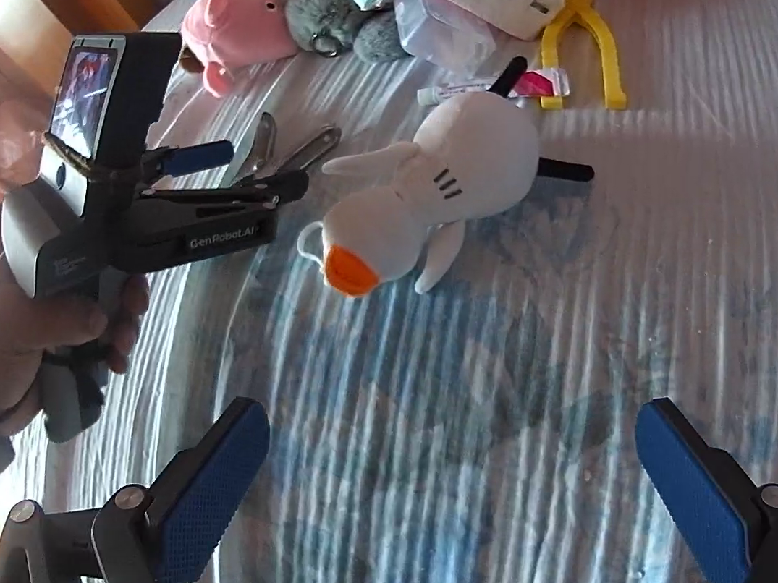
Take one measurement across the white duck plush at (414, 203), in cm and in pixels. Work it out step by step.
Actual size ~ 12.3 cm
Edge pixels: (317, 263), (536, 129)
Apparent size = sqrt((536 - 317)**2 + (263 - 129)**2) = 257 px
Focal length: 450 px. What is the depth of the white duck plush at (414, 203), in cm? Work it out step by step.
Distance = focal length * actual size / apparent size = 450 * 12.3 / 257 = 21.5 cm
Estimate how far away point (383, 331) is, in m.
0.230
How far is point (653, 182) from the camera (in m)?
0.229
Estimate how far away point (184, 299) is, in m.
0.263
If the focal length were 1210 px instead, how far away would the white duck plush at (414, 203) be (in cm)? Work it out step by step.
Distance = focal length * actual size / apparent size = 1210 * 12.3 / 257 = 57.9 cm
